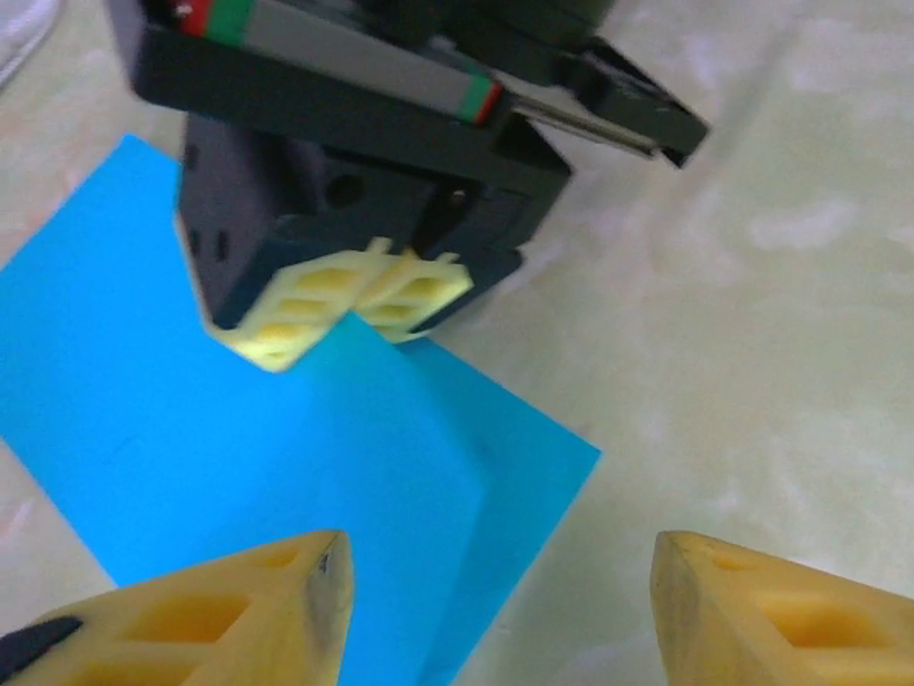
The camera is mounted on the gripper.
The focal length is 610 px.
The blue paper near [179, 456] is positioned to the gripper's left.
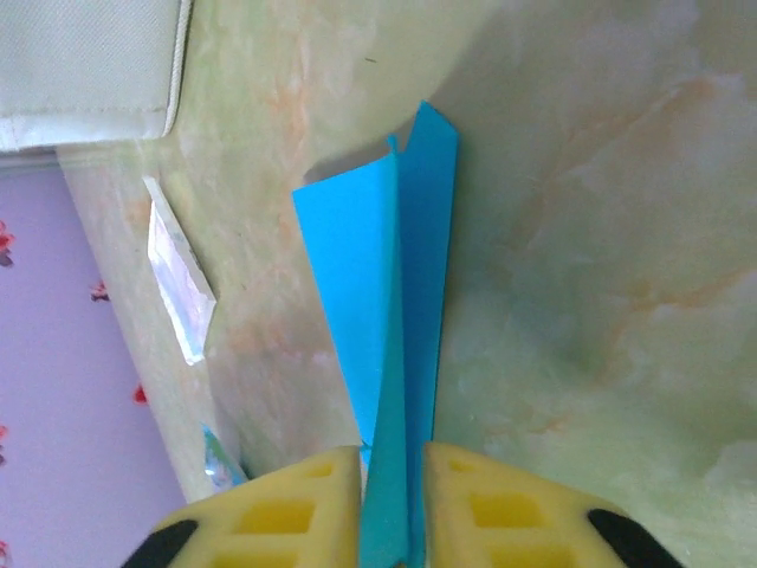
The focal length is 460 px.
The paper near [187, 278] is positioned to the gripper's left.
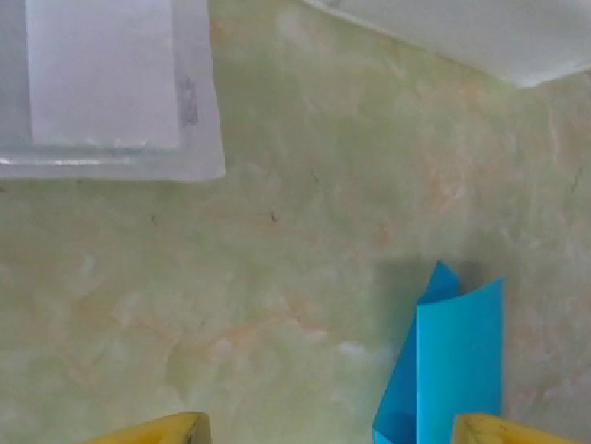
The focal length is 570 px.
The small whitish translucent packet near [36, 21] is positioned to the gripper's left.
